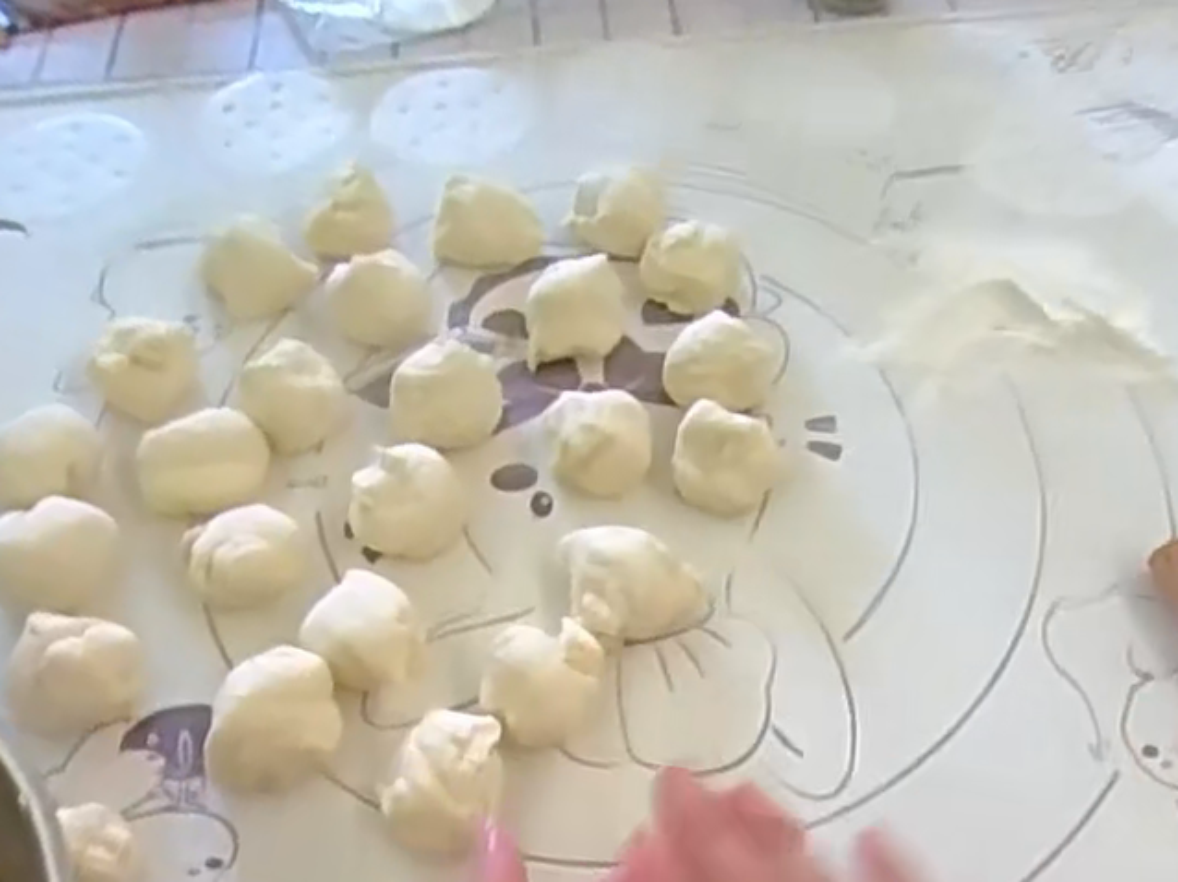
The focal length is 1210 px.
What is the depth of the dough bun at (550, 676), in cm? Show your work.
Edge pixels: (537, 627), (537, 747)
Physical span ≈ 4.3 cm
Apparent span = 747 − 627 = 120 px
Depth = focal length × physical span ÷ apparent span = 1210 × 4.3 ÷ 120 = 43.4 cm
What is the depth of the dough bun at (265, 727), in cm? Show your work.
Edge pixels: (273, 647), (273, 791)
Physical span ≈ 5.0 cm
Apparent span = 791 − 647 = 144 px
Depth = focal length × physical span ÷ apparent span = 1210 × 5.0 ÷ 144 = 42.0 cm
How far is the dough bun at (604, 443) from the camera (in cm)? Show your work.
Edge pixels: (604, 389), (604, 498)
Physical span ≈ 4.4 cm
Apparent span = 498 − 389 = 109 px
Depth = focal length × physical span ÷ apparent span = 1210 × 4.4 ÷ 109 = 48.8 cm
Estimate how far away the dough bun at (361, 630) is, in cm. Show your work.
Edge pixels: (325, 594), (409, 673)
Physical span ≈ 4.2 cm
Apparent span = √((409 − 325)² + (673 − 594)²) = 115 px
Depth = focal length × physical span ÷ apparent span = 1210 × 4.2 ÷ 115 = 44.2 cm
